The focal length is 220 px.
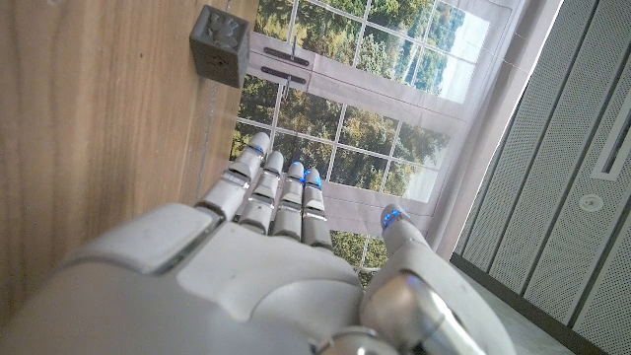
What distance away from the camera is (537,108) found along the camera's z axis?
1.273 meters

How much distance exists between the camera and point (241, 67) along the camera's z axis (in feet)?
0.922

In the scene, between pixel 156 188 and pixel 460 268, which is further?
pixel 460 268

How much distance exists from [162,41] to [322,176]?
1.806 feet

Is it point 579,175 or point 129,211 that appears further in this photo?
point 579,175

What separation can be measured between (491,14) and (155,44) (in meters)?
0.921

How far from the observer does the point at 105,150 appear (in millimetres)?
155

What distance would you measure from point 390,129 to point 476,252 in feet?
3.975

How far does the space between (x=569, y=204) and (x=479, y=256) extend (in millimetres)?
518

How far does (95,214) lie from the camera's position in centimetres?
15.9

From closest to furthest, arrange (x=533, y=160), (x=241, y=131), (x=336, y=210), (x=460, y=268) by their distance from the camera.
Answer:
1. (x=241, y=131)
2. (x=336, y=210)
3. (x=533, y=160)
4. (x=460, y=268)

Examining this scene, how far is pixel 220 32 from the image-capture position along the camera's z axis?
0.846 ft

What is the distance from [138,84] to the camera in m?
0.176

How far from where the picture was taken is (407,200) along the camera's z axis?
0.802 m

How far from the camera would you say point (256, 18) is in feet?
1.923

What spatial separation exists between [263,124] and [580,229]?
1459mm

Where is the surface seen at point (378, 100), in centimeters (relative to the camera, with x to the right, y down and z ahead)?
(18.5, -24.8, 69.6)

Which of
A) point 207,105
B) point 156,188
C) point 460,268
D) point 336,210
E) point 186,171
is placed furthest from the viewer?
point 460,268

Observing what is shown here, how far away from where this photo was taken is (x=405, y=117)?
725 millimetres

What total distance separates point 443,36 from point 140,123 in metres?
0.819

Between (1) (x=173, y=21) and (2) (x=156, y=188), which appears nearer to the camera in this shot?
(1) (x=173, y=21)

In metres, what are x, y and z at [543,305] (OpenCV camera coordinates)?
(1.102, 0.544, 1.085)

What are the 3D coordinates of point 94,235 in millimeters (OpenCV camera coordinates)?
(-165, 34, 162)
